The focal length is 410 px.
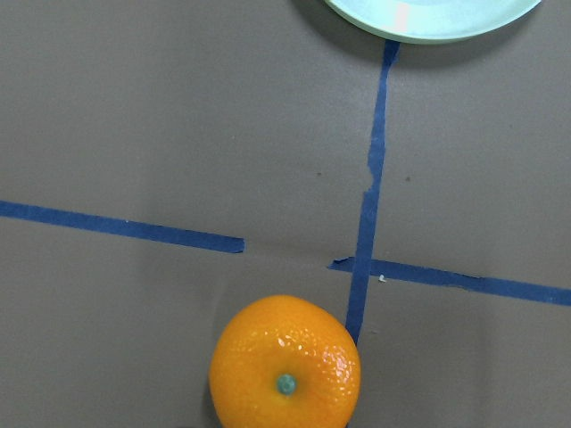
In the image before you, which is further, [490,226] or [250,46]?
[250,46]

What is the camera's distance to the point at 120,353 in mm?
246

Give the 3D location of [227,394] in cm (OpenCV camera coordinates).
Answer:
(-2.7, 8.4, 19.1)

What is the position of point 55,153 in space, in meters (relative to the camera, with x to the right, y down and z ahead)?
(-0.149, -0.038, 0.265)

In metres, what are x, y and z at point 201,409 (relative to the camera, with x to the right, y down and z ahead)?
(-0.050, 0.115, 0.239)

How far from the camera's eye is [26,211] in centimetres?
26.0

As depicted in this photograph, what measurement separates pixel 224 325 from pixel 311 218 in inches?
3.28

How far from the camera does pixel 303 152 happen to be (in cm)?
26.0

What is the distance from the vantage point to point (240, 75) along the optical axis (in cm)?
26.9

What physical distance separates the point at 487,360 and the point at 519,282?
0.050 meters

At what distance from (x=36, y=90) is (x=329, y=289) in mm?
231

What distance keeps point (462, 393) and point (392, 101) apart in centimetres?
18.0

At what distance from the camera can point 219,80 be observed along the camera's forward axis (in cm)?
26.9

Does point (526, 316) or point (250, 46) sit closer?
point (526, 316)

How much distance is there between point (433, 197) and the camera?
0.253 meters

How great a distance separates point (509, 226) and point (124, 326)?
0.240 metres

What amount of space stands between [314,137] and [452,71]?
0.325ft

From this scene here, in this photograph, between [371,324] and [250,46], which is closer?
[371,324]

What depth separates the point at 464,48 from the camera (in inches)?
10.50

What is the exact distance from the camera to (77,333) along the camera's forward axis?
0.248 meters

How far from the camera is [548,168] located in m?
0.254
